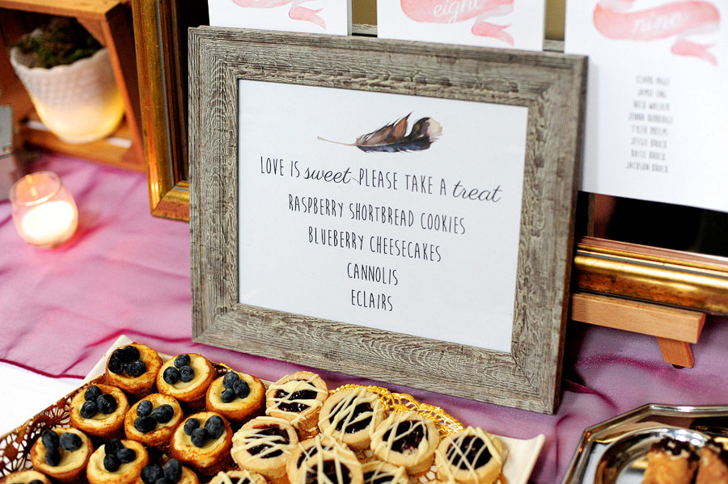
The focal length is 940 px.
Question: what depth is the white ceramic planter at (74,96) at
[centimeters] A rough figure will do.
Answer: 104 centimeters

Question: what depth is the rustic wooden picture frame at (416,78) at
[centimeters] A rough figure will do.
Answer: 72 centimeters

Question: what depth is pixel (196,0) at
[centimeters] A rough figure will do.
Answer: 82 centimeters

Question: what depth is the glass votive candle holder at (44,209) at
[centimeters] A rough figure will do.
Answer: 98 centimeters

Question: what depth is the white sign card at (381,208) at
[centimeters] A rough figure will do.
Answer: 76 centimeters

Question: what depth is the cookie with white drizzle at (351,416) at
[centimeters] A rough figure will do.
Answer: 73 centimeters

